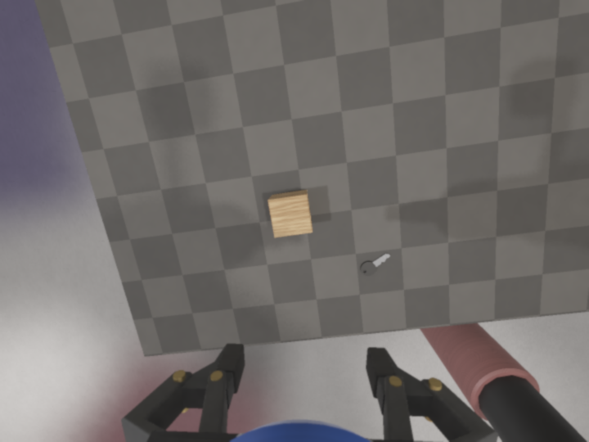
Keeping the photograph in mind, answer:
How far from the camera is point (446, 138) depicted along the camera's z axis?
0.31 meters

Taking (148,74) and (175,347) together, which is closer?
(148,74)

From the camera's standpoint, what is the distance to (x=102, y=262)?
3.613ft

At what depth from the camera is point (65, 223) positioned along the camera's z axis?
1069 millimetres

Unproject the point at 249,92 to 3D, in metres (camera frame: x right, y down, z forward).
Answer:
(-0.050, -0.146, 0.310)

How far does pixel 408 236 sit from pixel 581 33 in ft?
0.89

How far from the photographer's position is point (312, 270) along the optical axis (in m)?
0.36

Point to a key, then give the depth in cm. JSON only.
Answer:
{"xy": [372, 265], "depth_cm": 34.8}

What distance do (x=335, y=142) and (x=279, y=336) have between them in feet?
0.89

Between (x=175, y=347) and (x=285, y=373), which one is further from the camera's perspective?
(x=285, y=373)

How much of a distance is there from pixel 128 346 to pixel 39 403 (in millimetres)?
565

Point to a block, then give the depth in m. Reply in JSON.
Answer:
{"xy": [290, 214], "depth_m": 0.297}

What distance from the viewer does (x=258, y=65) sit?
0.995 ft

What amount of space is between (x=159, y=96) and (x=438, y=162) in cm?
33.2

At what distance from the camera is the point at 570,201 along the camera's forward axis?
325 mm

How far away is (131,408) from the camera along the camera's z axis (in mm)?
1265

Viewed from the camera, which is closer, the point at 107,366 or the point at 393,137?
the point at 393,137

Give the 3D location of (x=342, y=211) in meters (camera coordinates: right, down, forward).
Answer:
(0.059, -0.012, 0.337)

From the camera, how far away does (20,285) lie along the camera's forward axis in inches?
44.84
